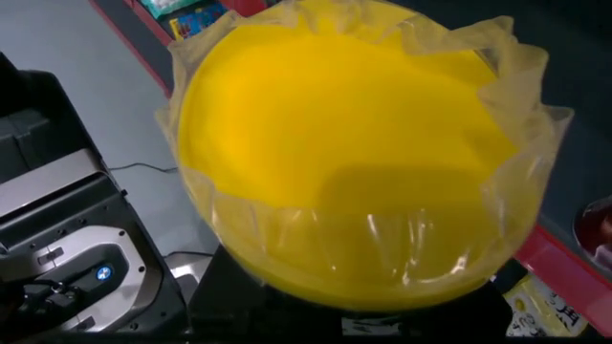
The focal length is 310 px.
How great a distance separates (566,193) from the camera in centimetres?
29.6

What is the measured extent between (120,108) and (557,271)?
1651mm

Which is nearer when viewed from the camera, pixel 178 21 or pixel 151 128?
pixel 178 21

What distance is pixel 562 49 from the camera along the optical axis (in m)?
0.389

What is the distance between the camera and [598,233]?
10.48 inches

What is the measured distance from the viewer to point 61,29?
1.678 metres

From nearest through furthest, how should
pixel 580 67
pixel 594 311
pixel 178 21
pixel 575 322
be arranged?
1. pixel 594 311
2. pixel 580 67
3. pixel 575 322
4. pixel 178 21

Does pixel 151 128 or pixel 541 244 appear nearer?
pixel 541 244

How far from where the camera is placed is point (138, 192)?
1303 millimetres

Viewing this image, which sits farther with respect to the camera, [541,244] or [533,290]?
[533,290]

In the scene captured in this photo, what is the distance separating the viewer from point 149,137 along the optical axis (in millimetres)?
1403

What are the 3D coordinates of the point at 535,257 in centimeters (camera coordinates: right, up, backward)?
(21.0, -7.6, -28.5)

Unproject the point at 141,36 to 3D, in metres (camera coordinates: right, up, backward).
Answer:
(-0.752, 0.638, -1.458)

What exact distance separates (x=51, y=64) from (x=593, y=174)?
6.822 ft

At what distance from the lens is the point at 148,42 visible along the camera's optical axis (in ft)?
4.663

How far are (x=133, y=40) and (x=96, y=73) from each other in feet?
0.817

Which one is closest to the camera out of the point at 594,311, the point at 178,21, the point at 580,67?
the point at 594,311

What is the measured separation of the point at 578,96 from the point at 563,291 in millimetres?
220

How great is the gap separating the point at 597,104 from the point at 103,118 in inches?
65.81

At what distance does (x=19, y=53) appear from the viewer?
1611mm

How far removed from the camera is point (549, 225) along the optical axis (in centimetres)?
27.9

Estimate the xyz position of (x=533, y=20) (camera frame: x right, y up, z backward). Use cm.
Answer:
(30.3, 20.3, -41.4)

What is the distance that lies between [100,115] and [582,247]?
170.6cm
